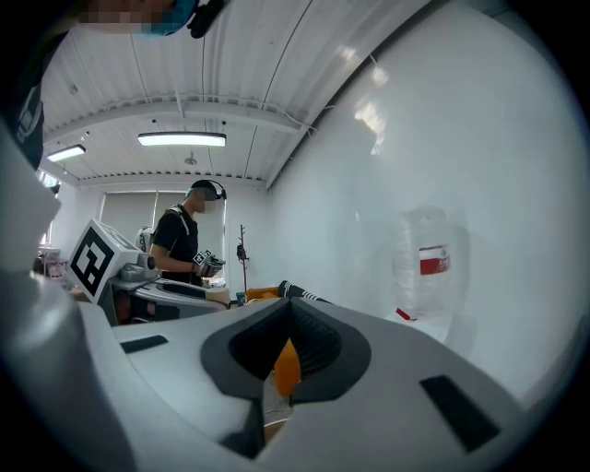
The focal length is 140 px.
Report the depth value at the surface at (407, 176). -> 2.2 feet
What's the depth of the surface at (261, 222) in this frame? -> 10.7 feet
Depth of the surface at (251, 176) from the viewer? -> 10.3 feet
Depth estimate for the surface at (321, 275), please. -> 4.8 feet
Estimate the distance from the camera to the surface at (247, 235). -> 10.2 feet
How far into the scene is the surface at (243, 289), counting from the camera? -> 9.5 feet
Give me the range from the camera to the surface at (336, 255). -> 4.2 feet
